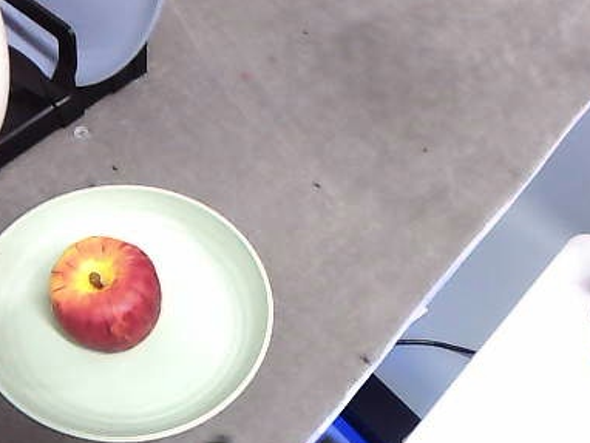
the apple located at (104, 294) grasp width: 67 mm
